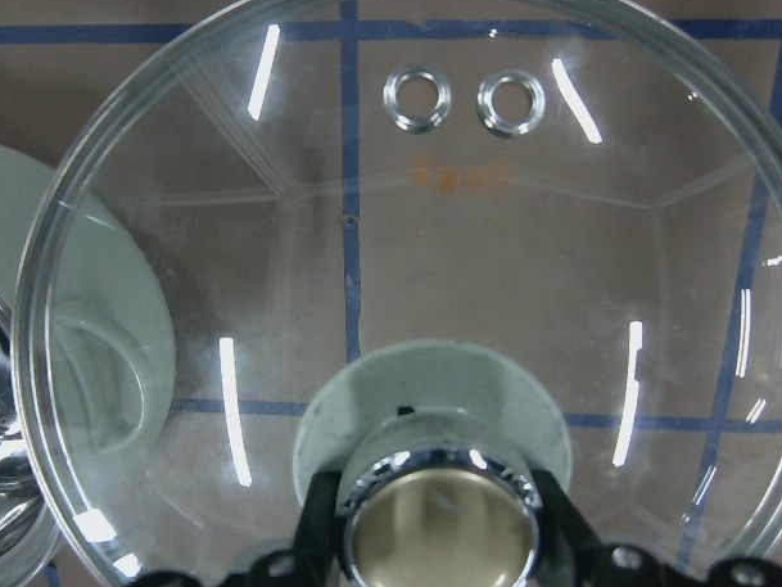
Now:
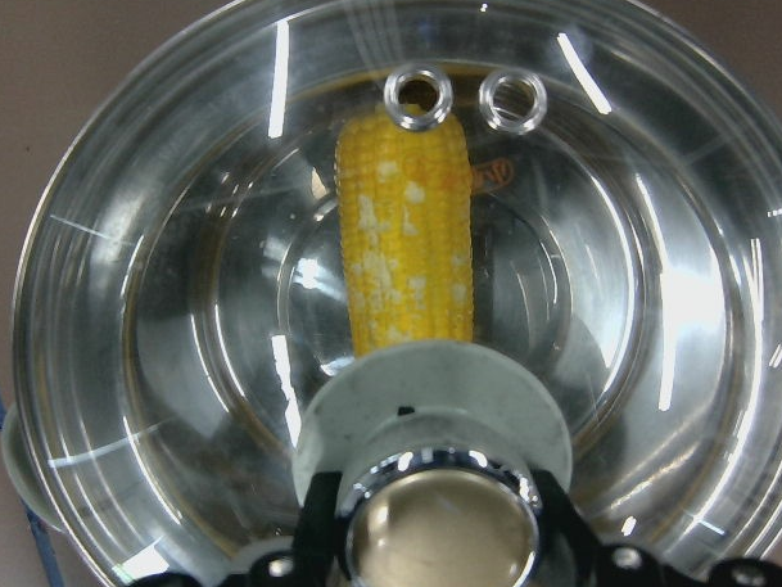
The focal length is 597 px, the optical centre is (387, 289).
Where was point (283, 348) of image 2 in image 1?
out of view
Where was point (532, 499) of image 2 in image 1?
moved
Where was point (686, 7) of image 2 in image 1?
[188, 136]
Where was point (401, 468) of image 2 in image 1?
moved
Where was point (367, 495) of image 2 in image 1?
moved
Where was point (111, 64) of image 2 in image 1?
out of view
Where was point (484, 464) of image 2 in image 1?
moved
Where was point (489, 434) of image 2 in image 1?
moved
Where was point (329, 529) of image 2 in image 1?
on the gripper
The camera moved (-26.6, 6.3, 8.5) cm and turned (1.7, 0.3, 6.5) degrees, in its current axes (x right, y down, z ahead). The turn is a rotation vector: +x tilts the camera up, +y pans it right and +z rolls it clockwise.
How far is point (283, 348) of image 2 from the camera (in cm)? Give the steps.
Same point in image 1: out of view, so can't triangulate
Depth by eye: about 28.3 cm
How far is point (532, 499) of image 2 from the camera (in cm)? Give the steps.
Same point in image 1: it moved, so can't triangulate
Depth by eye: about 12.9 cm
